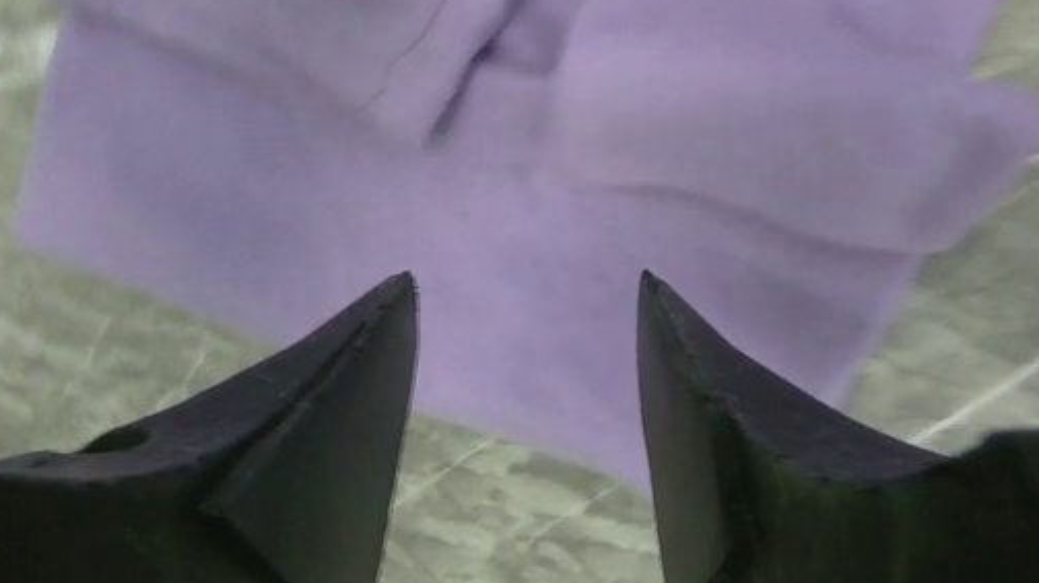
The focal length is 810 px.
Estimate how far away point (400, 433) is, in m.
0.14
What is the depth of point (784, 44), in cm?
18.3
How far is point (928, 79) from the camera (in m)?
0.18
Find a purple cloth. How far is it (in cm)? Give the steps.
Location: (524, 7)
Endpoints: (44, 96), (1033, 96)
Size in the image = 1033 - 44 = 989 px
True size ~ 26.2 cm
Distance = focal length * true size / size in the image = 810 * 26.2 / 989 = 21.5 cm
